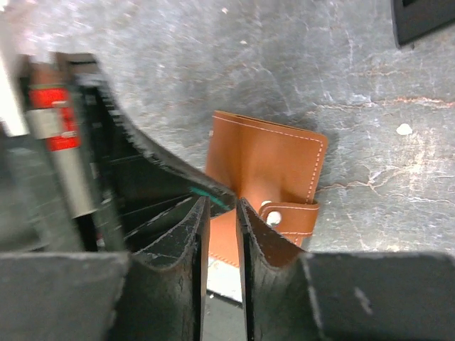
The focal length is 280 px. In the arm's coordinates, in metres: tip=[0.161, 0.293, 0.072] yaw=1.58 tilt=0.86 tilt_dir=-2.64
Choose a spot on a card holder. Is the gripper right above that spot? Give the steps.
Card holder: at (267, 161)
Spot straight below the gripper: (251, 189)
Offset right in the image ≈ 0.011 m
Offset up in the image ≈ 0.020 m
Image right, in the arm's axes = (cos(yaw), sin(yaw)) = (cos(1.58), sin(1.58)) = (-0.009, 1.000)
Image up, in the arm's axes = (-sin(yaw), cos(yaw)) = (-1.000, -0.009)
Move = offset right × image right + offset up × image up = 0.011 × (-0.009, 1.000) + 0.020 × (-1.000, -0.009) = (-0.020, 0.011) m
Target = tip + move = (0.161, 0.293) + (-0.020, 0.011) = (0.141, 0.304) m
Distance to move = √((-0.020)² + 0.011²) = 0.023 m
Lined up (within 0.02 m)? 0.023 ≥ 0.02, so no
